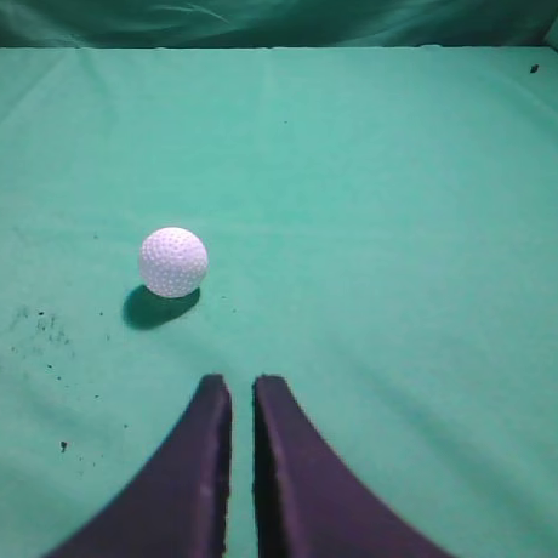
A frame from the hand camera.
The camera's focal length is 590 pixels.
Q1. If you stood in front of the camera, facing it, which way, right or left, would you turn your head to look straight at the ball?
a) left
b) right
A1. b)

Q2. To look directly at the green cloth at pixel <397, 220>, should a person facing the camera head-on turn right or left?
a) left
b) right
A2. a)

